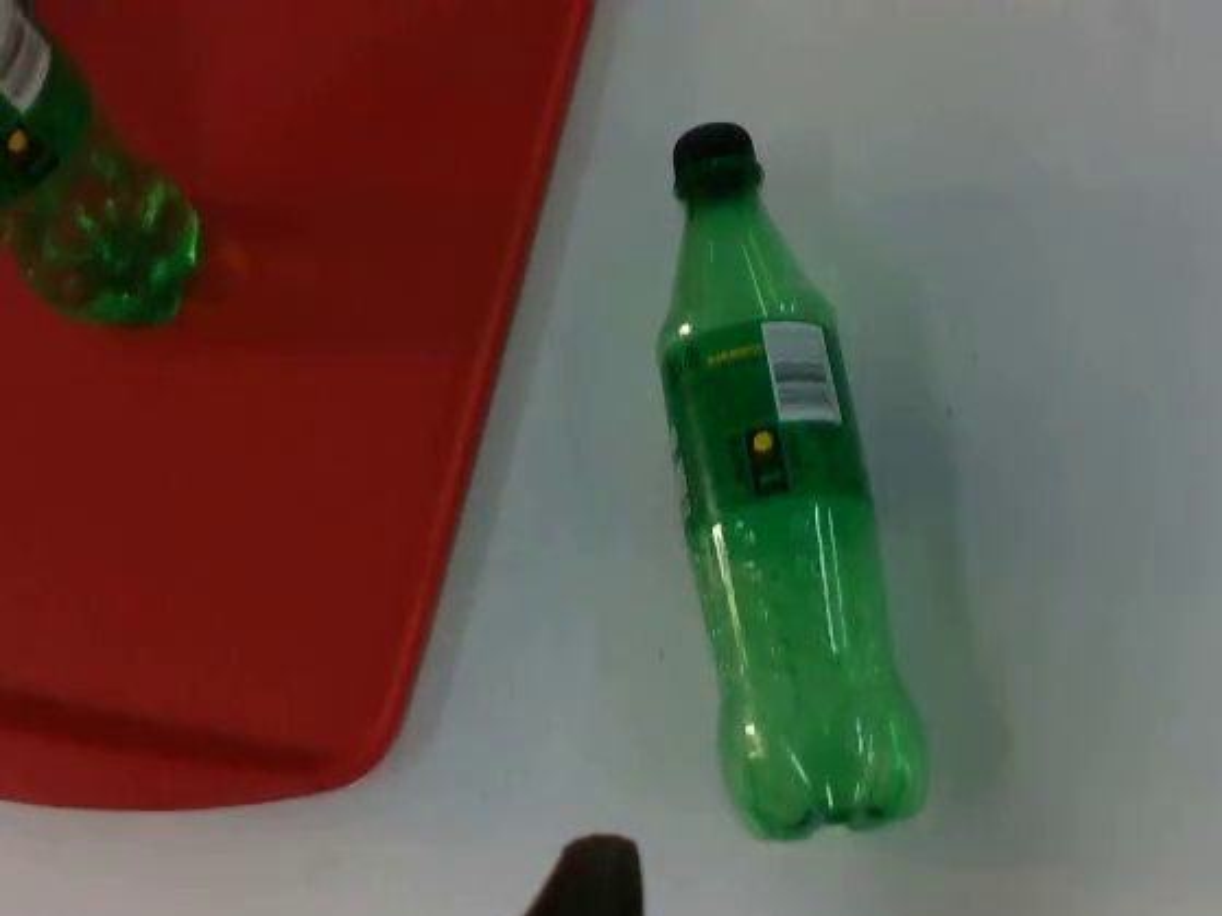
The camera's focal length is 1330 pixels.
What's the physical length of the bottle located at (818, 720) (cm)?
I'd put the bottle located at (818, 720) at 23.7 centimetres.
Measured side to side, is the bottle located at (818, 720) larger than 12 centimetres?
No.
If I'm looking through this camera, how far away is the red tray (cm)?
I'd estimate 47.5 centimetres.
Say the depth of the bottle located at (818, 720). Give it in cm.
Depth: 39.1 centimetres.
If you measured straight from the red tray located at (235, 482) to the bottle located at (818, 720) with a ruler, what would you get (cm)?
Roughly 22.9 centimetres in a straight line.
